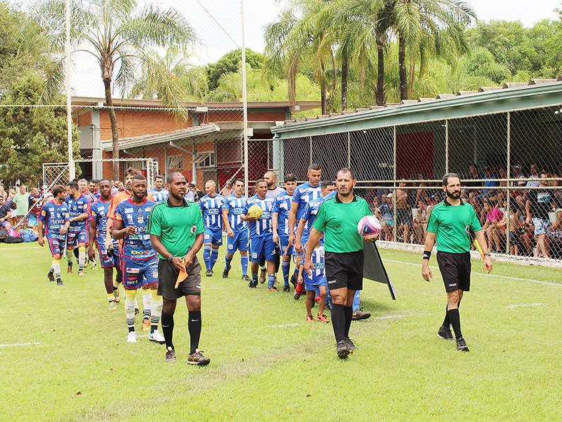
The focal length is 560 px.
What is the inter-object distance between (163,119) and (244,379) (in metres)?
28.6

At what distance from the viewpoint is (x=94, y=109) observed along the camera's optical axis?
2971 centimetres

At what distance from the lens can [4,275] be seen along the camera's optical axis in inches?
468

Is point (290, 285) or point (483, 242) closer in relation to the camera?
point (483, 242)

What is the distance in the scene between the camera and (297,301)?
8.68 m

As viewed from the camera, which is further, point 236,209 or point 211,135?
point 211,135

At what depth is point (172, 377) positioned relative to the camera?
5140 mm

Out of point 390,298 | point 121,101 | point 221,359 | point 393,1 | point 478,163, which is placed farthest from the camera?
point 121,101

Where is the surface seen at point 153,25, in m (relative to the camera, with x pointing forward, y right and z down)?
(21.33, -4.88, -7.07)

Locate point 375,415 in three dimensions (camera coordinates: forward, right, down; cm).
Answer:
(420, 71, 154)

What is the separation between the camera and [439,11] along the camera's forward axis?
21.1 m

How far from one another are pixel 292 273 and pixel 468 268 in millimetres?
6042

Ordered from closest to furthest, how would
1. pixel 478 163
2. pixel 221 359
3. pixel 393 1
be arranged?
1. pixel 221 359
2. pixel 478 163
3. pixel 393 1

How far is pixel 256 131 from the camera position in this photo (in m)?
21.9

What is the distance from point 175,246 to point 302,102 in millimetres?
22263

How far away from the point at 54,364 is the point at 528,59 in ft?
199

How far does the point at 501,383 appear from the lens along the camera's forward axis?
15.9 ft

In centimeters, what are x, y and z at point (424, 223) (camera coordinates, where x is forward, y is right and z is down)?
(1392, 358, 31)

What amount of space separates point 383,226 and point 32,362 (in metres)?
11.1

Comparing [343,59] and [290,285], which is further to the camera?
[343,59]

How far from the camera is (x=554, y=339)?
6178 millimetres

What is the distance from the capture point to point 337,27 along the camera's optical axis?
22845mm

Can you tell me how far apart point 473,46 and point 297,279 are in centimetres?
5414
